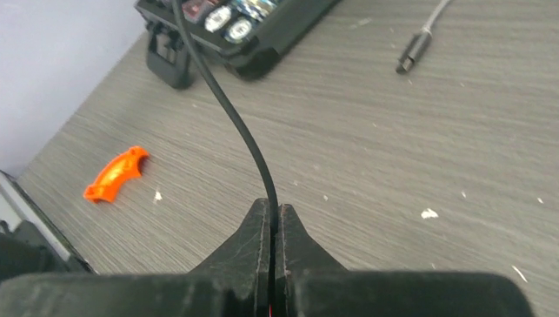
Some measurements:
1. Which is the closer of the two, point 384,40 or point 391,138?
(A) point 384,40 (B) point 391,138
(B)
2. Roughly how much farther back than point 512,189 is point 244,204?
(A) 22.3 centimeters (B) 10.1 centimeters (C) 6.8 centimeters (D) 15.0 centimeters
(B)
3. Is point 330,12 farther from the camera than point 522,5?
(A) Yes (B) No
(A)
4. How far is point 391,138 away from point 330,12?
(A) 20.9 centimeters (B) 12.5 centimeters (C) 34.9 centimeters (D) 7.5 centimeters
(A)
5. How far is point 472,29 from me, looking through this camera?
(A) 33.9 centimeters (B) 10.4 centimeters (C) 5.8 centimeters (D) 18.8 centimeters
(A)
